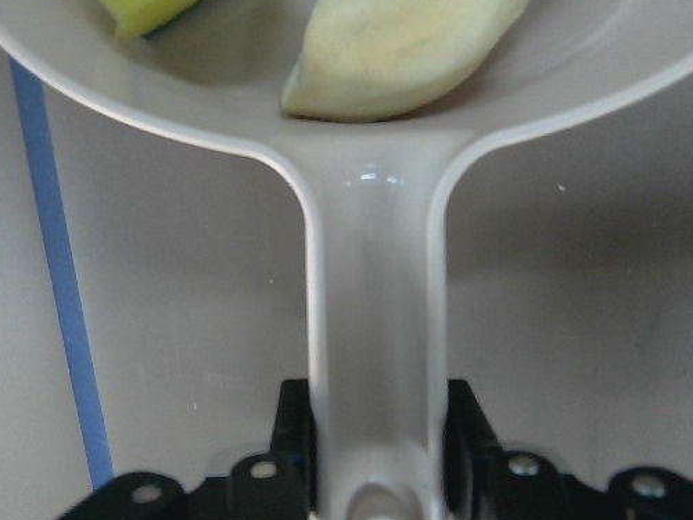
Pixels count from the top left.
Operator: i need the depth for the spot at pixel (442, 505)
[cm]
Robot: 14.3 cm
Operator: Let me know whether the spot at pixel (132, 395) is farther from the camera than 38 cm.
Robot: no
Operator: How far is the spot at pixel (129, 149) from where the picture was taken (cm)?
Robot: 22.1 cm
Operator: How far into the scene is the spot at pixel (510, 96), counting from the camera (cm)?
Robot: 17.2 cm
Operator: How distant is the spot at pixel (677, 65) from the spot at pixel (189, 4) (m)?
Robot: 0.124 m
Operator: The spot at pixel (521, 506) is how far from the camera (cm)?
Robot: 9.8 cm
